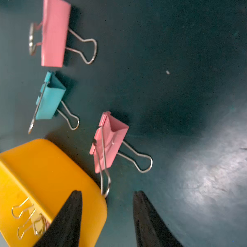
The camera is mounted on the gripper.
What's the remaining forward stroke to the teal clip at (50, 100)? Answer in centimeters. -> 8 centimeters
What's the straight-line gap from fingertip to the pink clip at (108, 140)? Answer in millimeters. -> 44 millimeters
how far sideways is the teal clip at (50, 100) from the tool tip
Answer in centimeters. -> 6 centimeters to the left
